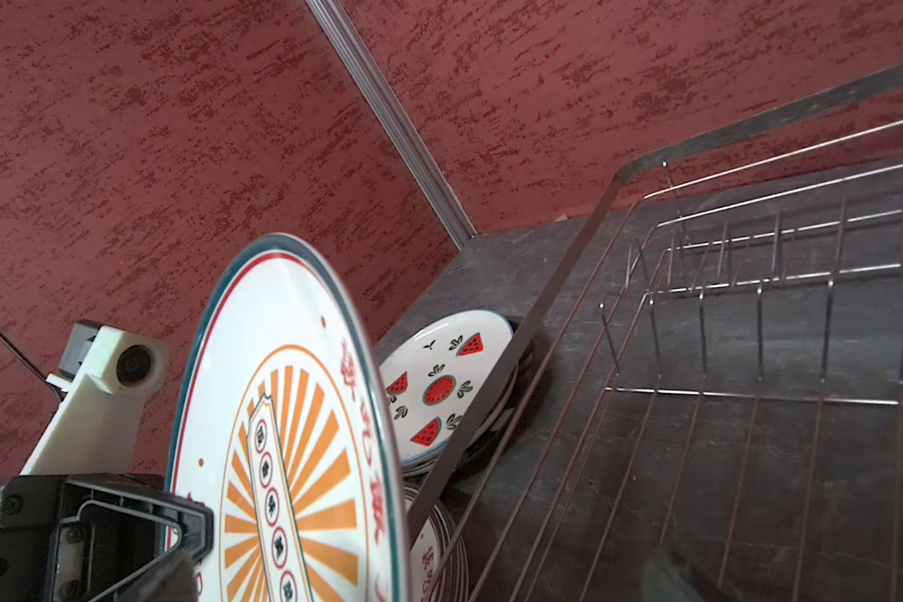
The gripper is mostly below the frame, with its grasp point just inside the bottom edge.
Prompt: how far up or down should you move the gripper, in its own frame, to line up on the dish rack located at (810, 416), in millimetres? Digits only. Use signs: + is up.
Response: -91

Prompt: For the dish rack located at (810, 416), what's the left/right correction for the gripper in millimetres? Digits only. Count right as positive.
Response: 246

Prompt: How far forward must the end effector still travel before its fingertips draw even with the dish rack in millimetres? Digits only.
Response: 161

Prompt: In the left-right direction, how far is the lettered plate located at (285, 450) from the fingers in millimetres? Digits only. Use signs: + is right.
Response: -40

